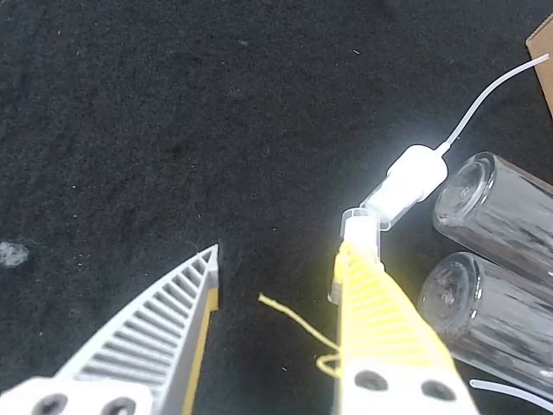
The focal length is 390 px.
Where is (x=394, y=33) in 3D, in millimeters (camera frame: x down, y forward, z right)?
(-101, 237, 77)

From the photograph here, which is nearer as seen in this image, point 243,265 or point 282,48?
point 243,265

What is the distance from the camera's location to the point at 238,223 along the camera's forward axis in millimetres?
177

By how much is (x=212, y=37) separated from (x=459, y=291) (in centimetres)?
16.9

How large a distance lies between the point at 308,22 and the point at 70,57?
0.128 metres

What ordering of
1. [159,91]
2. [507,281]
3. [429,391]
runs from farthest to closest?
[159,91] → [507,281] → [429,391]

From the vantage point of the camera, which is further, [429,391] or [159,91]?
[159,91]

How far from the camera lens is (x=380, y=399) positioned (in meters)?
0.074

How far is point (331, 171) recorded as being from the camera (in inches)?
7.65

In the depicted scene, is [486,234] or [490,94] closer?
[486,234]

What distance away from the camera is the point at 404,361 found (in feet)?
0.280

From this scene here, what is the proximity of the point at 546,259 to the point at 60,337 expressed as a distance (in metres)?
0.194

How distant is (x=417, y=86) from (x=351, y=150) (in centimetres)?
6.3

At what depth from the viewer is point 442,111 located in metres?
0.222

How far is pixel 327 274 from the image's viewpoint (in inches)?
6.93

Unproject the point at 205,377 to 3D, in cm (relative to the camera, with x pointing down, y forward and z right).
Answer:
(6.8, 15.3, -2.4)

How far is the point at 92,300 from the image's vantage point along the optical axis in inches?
6.07

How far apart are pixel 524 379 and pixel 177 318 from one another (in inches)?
5.17

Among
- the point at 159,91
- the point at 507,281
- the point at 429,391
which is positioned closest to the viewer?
the point at 429,391

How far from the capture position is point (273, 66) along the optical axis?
8.30 inches

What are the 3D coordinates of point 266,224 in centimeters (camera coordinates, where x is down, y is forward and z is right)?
(1.0, 17.9, 0.0)

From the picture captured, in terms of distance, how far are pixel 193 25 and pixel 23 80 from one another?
3.44 inches

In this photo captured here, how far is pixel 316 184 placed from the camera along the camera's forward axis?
0.190 meters
